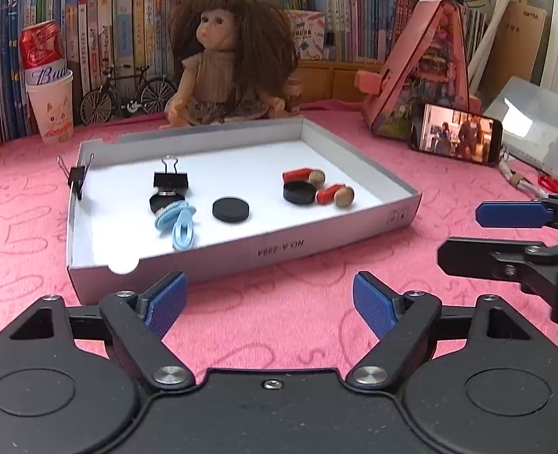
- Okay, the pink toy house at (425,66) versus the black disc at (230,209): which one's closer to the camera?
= black disc
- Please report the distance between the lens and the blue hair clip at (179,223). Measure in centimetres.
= 26.3
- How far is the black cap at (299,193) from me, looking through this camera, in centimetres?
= 33.4
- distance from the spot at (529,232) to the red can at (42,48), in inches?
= 26.2
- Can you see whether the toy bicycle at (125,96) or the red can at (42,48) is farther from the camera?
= toy bicycle
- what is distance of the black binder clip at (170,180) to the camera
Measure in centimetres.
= 31.5
